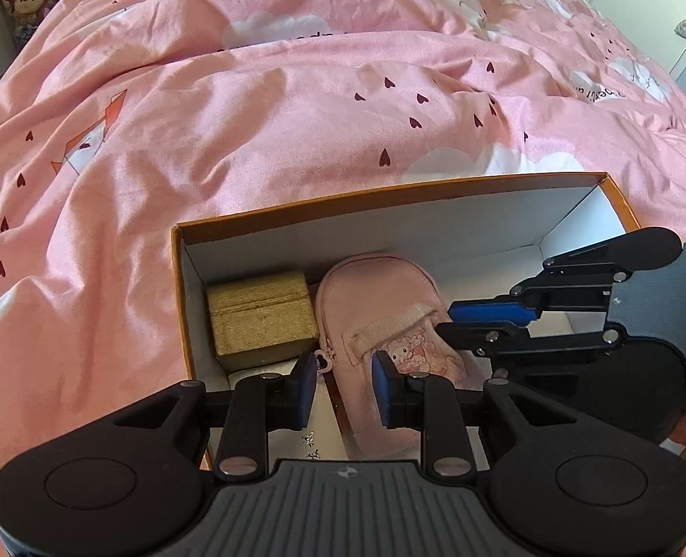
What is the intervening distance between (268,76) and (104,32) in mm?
255

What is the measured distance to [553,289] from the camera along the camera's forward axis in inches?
6.76

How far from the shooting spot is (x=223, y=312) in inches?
7.52

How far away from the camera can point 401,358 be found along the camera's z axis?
202 millimetres

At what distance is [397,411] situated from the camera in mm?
101

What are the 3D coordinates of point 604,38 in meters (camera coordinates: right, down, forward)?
(0.699, -0.640, 0.616)

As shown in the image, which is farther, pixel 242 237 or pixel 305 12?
pixel 305 12

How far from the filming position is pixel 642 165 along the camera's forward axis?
0.258 meters

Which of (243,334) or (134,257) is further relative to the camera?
(134,257)

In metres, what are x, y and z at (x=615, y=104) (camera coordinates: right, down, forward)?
(0.436, -0.277, 0.410)

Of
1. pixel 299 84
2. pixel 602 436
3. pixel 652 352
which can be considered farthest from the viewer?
pixel 299 84

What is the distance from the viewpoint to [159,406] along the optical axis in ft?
0.256

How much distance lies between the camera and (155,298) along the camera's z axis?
0.754ft

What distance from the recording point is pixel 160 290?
0.233m

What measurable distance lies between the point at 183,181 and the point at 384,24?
34.8 centimetres

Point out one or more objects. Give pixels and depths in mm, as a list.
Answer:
- open box [395,193]: 174 mm
- gold case [261,315]: 195 mm
- pink pouch [384,299]: 213 mm
- bed [295,109]: 298 mm

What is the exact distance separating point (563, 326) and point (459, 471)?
0.910 ft

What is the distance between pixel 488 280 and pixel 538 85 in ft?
0.914
